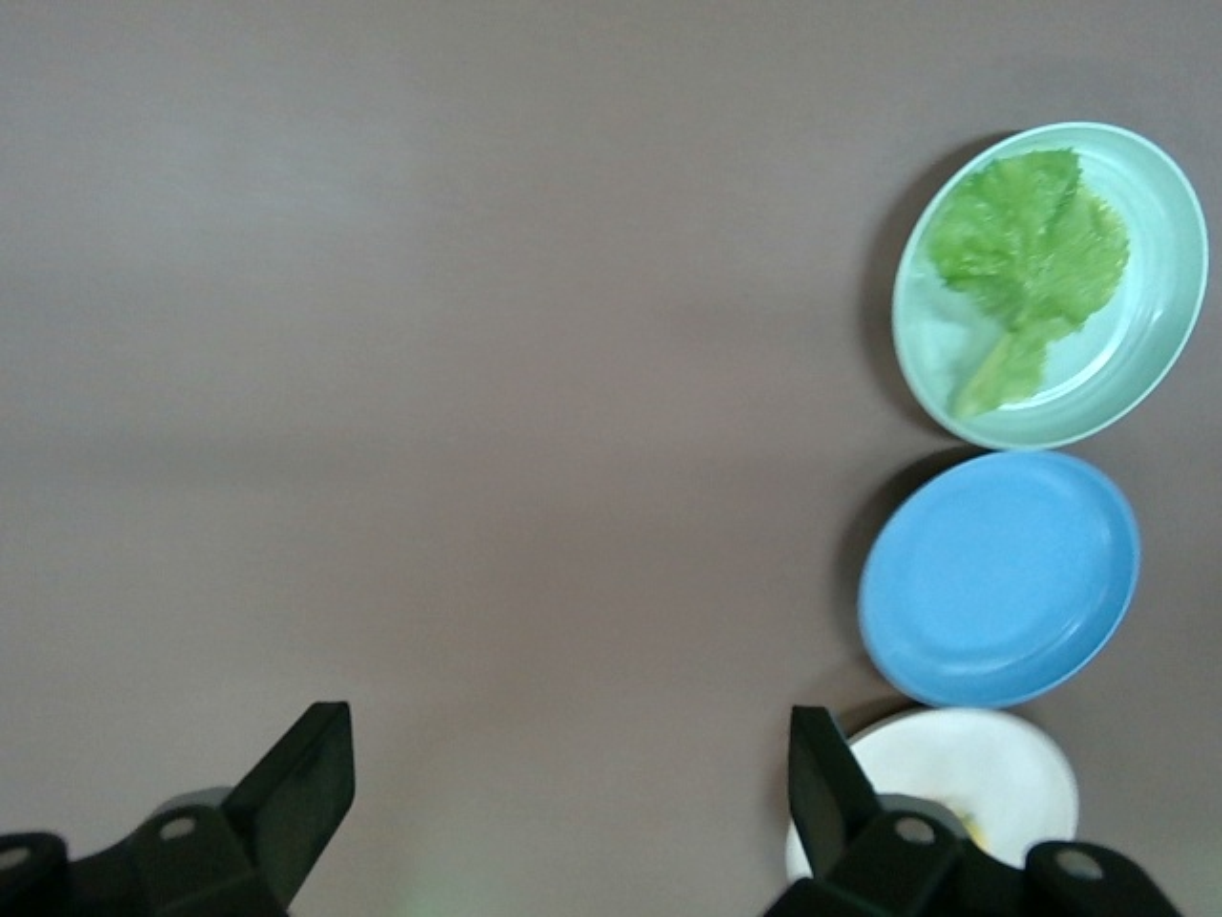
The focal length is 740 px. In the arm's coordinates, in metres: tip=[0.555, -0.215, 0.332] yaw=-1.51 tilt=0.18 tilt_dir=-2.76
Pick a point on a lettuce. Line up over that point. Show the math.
Lettuce: at (1032, 237)
Spot straight below the gripper: (571, 431)
Offset right in the image ≈ 0.286 m
Offset up in the image ≈ 0.119 m
Image right, in the arm's axes = (cos(yaw), sin(yaw)) = (cos(-1.51), sin(-1.51)) = (0.061, -0.998)
Image up, in the arm's axes = (-sin(yaw), cos(yaw)) = (0.998, 0.061)
Move = offset right × image right + offset up × image up = 0.286 × (0.061, -0.998) + 0.119 × (0.998, 0.061) = (0.136, -0.278) m
Goal = tip + move = (0.555, -0.215) + (0.136, -0.278) = (0.691, -0.493) m
Distance to move = √(0.136² + (-0.278)²) = 0.309 m
Already lined up (within 0.02 m)? 0.309 ≥ 0.02, so no
